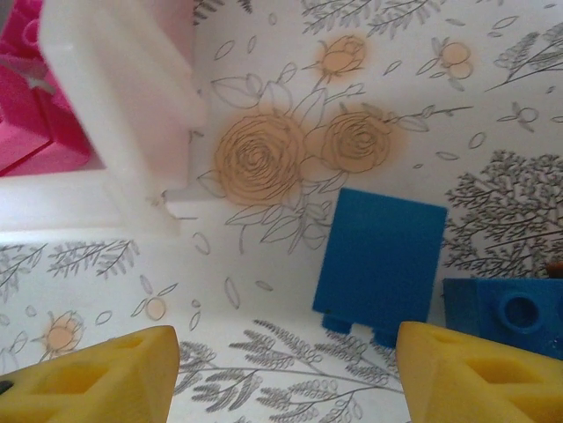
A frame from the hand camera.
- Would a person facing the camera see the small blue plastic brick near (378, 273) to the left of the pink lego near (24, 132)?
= yes
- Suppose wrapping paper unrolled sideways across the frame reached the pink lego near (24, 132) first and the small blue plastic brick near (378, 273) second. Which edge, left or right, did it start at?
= left
